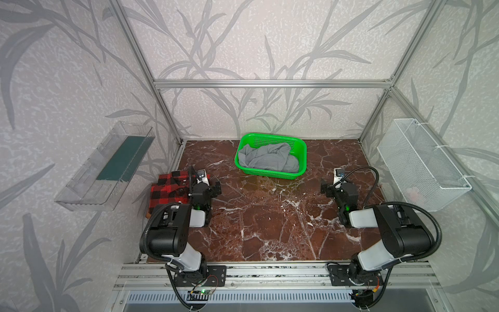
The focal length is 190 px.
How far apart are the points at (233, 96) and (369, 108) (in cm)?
79.2
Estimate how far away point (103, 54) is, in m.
0.69
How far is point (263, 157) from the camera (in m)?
1.09
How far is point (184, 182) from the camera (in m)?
0.95
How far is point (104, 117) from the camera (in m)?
0.70
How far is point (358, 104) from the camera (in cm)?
110.3
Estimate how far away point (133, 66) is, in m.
0.85
